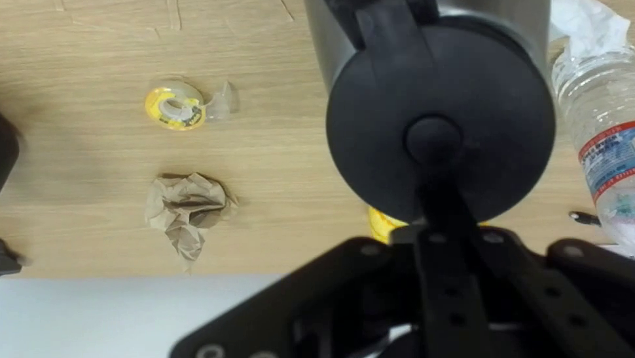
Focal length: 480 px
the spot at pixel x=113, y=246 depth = 752 millimetres
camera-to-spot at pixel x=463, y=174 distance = 157 millimetres
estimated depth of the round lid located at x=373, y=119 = 151 millimetres
